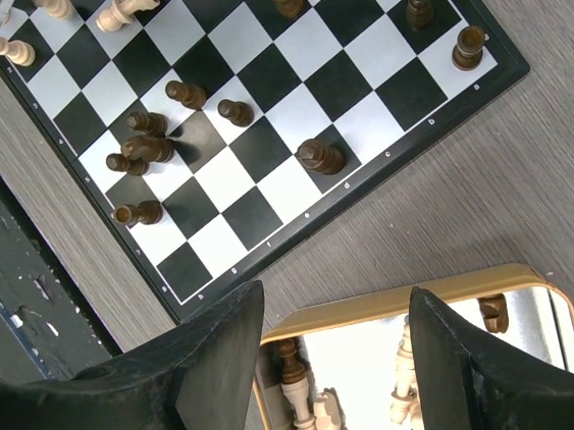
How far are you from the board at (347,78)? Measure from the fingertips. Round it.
17 cm.
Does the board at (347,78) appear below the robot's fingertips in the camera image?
No.
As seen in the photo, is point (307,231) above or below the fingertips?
Above.
